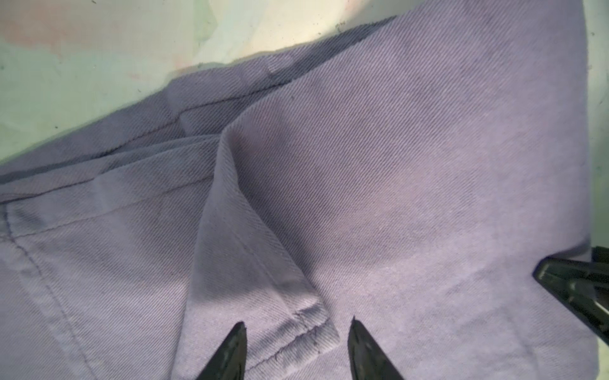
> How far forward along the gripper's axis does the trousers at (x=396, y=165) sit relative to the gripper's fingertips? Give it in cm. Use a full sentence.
Measured along the approach axis, the fingertips are short of the trousers at (x=396, y=165) by 4.1 centimeters.
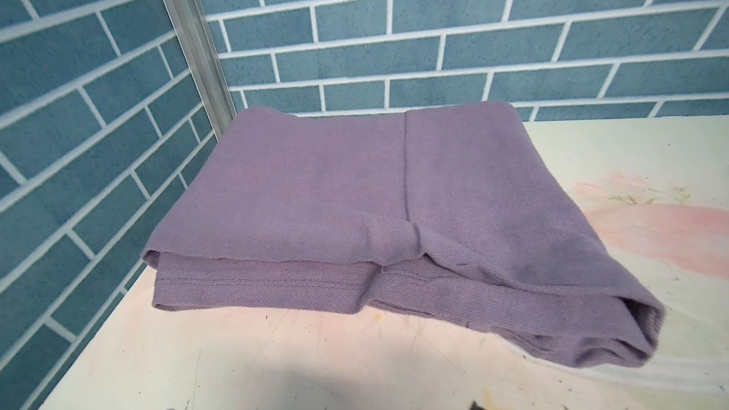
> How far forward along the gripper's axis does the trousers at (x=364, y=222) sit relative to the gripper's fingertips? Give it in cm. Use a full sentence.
Measured along the approach axis, the fingertips are short of the trousers at (x=364, y=222) by 13.9 centimeters.
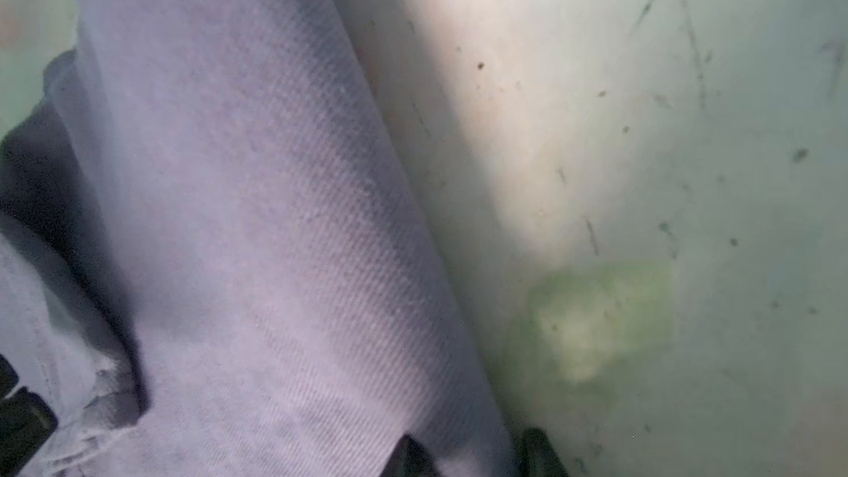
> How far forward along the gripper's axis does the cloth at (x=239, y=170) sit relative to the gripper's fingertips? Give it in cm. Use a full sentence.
Measured along the approach axis, the fingertips are short of the cloth at (x=239, y=170) by 2.3 centimeters.
